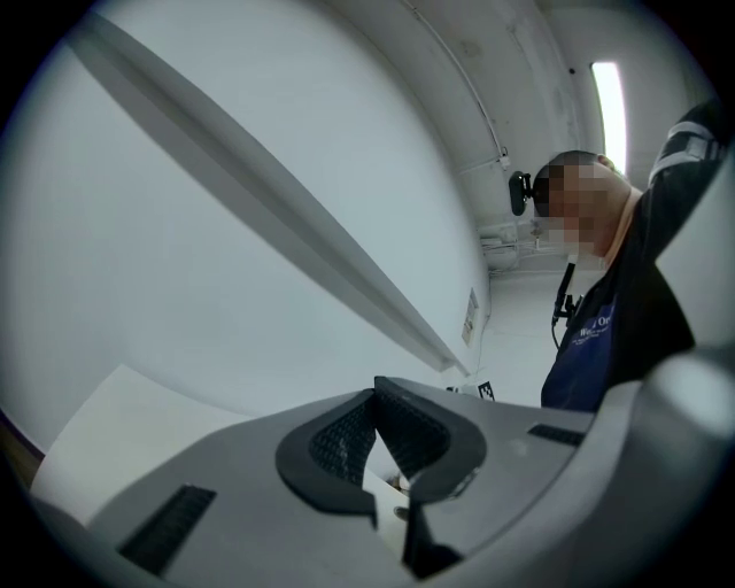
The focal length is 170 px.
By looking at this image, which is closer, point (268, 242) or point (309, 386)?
point (268, 242)

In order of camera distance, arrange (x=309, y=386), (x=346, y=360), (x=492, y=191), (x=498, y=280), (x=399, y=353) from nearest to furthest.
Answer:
1. (x=309, y=386)
2. (x=346, y=360)
3. (x=399, y=353)
4. (x=492, y=191)
5. (x=498, y=280)

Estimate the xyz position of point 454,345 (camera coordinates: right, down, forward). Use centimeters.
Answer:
(74.2, 46.2, 142.7)

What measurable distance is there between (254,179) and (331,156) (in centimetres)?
30.5

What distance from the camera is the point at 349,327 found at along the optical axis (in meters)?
0.848

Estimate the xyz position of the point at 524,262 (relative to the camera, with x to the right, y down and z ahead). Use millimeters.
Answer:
(2477, -504, 2243)

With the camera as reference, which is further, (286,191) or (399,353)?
(399,353)

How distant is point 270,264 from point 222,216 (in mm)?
245

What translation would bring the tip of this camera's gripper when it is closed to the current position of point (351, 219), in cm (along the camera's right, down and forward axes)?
(-7.9, -33.1, 51.0)

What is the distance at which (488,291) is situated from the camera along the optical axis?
2.537 metres

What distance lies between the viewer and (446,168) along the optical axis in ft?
4.573

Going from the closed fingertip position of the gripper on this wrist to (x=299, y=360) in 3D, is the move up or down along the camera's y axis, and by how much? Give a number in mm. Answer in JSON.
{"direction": "down", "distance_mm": 220}

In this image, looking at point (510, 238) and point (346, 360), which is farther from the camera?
point (510, 238)

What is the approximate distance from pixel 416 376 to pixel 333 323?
940mm

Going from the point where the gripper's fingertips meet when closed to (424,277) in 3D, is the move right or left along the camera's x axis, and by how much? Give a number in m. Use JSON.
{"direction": "right", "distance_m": 0.310}

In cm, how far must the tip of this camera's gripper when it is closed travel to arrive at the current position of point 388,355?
102.4

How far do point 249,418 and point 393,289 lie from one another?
0.833 m

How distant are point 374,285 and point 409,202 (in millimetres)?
511

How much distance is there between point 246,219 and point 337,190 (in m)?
0.346

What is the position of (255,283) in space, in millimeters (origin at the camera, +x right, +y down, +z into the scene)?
(-409, -37, 548)

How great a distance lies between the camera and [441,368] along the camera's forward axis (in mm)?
1688

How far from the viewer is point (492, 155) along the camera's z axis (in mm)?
1289

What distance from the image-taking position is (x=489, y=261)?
2.486m

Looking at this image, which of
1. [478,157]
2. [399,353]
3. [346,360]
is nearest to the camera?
[346,360]

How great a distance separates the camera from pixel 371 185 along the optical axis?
2.268 feet

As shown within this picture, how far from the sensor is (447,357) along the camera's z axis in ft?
5.286

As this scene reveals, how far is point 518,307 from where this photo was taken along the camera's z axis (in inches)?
85.12
